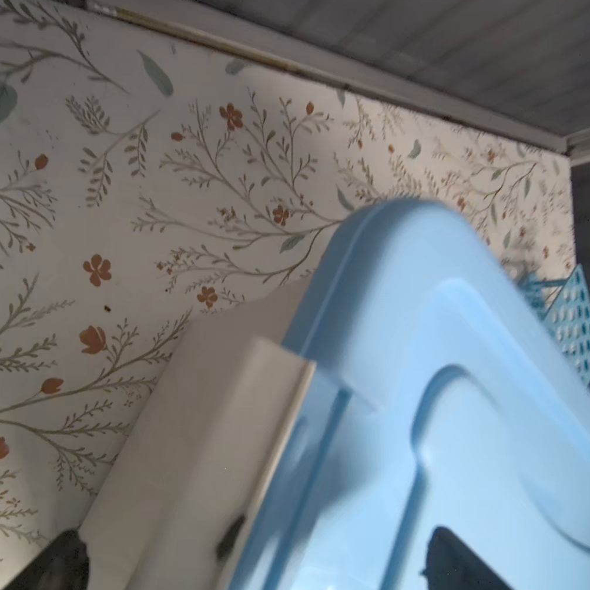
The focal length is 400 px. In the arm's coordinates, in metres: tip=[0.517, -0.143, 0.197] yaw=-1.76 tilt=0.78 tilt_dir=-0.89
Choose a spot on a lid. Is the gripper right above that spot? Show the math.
Lid: pixel (455, 430)
Spot straight below the gripper: (250, 554)
Gap right in the image ~ 0.082 m
Gap up in the image ~ 0.022 m
Image right, in the arm's axes = (cos(yaw), sin(yaw)) = (cos(-1.76), sin(-1.76)) = (-0.188, -0.982)
Image up, in the arm's axes = (-sin(yaw), cos(yaw)) = (0.982, -0.188)
Move = gap right * image right + gap up * image up = 0.082 * (-0.188, -0.982) + 0.022 * (0.982, -0.188) = (0.006, -0.085) m
New position = tip + move = (0.517, -0.143) + (0.006, -0.085) = (0.523, -0.228) m
Length of the move = sqrt(0.006**2 + (-0.085)**2) = 0.085 m
Lined up (within 0.02 m)? 0.085 >= 0.02, so no
